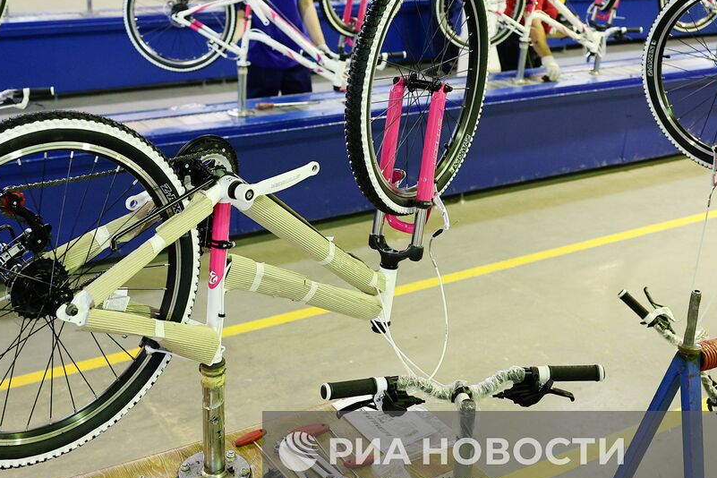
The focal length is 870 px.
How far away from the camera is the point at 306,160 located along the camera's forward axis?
15.9 ft

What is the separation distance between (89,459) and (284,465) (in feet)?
4.17

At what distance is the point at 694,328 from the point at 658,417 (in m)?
0.29

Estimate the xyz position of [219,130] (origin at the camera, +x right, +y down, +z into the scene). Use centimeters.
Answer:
(-72, -57, 443)

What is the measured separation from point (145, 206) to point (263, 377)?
6.35ft

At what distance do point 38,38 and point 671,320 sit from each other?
225 inches

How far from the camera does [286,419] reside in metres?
2.27

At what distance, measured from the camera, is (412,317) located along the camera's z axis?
416 centimetres

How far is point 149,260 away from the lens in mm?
1704

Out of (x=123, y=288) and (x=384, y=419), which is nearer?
(x=123, y=288)

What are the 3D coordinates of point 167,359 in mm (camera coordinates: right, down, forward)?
(-431, 272, 1934)

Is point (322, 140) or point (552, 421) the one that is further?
point (322, 140)

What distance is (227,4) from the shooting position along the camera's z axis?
483 centimetres

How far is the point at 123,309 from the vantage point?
5.65 feet

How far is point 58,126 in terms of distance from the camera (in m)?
1.52

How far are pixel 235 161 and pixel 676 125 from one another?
159 cm

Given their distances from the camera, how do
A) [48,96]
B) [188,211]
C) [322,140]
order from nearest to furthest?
[188,211]
[48,96]
[322,140]

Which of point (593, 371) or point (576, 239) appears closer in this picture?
point (593, 371)

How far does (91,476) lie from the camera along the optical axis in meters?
1.97

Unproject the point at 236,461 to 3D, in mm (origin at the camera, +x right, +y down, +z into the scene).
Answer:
(-288, 521, 2041)

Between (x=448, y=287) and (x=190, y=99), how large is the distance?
3.58 meters

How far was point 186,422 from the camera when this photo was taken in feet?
10.7

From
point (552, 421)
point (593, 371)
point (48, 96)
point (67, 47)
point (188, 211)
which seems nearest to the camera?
point (188, 211)
